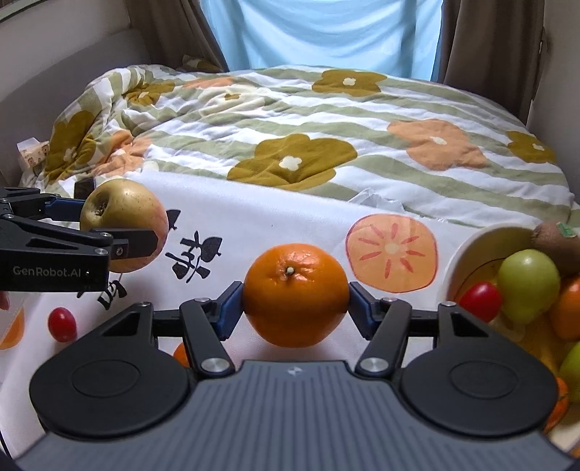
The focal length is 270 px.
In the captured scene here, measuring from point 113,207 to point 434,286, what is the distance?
23.7 centimetres

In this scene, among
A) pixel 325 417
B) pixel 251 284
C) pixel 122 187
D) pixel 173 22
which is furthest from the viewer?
pixel 173 22

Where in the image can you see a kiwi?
(558, 239)

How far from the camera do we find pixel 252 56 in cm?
132.7

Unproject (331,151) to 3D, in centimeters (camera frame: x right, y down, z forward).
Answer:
(9.1, -16.6, 62.1)

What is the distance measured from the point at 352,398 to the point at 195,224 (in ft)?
0.76

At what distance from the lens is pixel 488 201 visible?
1.579 feet

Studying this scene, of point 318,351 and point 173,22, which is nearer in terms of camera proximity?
point 318,351

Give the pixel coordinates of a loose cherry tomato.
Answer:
(62, 323)

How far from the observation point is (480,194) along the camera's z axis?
0.50 metres

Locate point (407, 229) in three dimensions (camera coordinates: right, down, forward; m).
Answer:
(0.102, 0.006, 0.228)

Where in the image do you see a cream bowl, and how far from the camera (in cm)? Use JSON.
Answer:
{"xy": [471, 250], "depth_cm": 17.0}

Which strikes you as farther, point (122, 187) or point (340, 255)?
point (340, 255)

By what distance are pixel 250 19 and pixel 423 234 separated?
150.4 centimetres

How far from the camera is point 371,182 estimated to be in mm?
532

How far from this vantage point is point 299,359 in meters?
0.16

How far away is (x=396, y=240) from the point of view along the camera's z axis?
0.723 feet

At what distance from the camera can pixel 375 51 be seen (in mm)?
1145

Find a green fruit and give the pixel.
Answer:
(527, 284)

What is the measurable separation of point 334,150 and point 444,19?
1.00 metres

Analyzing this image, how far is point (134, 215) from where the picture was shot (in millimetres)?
154
